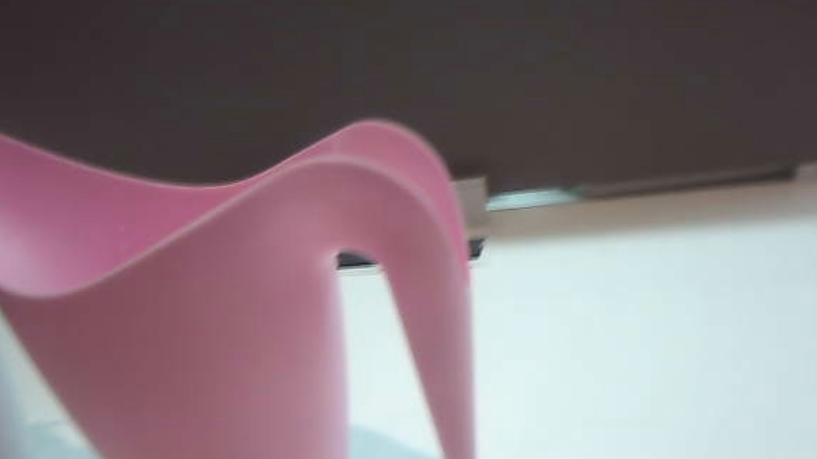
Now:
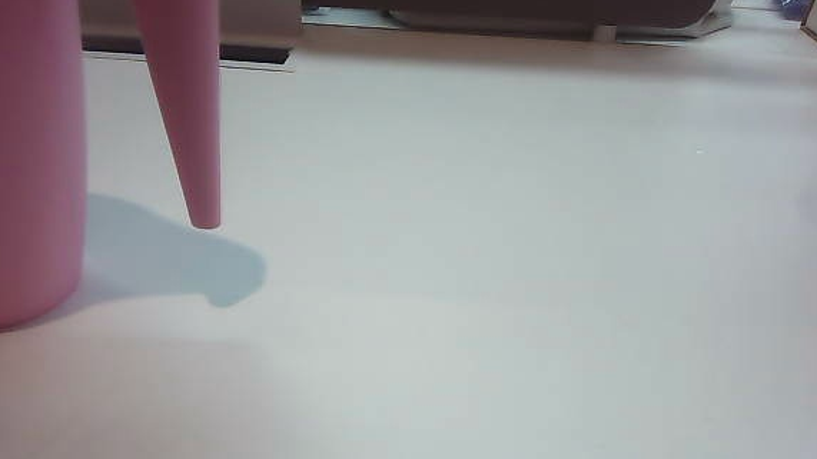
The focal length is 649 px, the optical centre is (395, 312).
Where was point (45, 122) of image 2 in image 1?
[327, 410]
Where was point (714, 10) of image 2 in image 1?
out of view
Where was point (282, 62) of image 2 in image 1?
[477, 255]
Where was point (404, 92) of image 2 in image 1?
[604, 271]
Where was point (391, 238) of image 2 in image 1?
[634, 452]
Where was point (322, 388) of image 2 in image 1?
out of view
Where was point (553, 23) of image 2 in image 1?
[746, 170]
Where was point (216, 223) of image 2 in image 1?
out of view
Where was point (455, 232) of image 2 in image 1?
[705, 439]
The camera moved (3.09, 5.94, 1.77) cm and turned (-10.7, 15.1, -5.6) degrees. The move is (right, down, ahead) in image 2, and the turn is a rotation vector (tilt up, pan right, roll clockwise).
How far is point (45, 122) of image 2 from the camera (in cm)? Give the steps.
Match in image 1: (327, 410)
Lens distortion: small
Without the rotation = (327, 410) rotated by (10.7, -15.1, 5.6) degrees = (142, 274)
Disparity in y = 274 - 122 = 152 px
Pixels from centre = 274 - 312 = -38 px
Depth = (focal length × move down - pixels from centre × move ahead) / disparity = (649 × 5.94 - (-38) × 1.77) / 152 = (3855.06 - (-67.26)) / 152 = 3922.32 / 152 = 25.8 cm
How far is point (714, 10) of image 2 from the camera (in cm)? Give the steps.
Match in image 1: out of view, so can't triangulate
Depth ≈ 77.4 cm
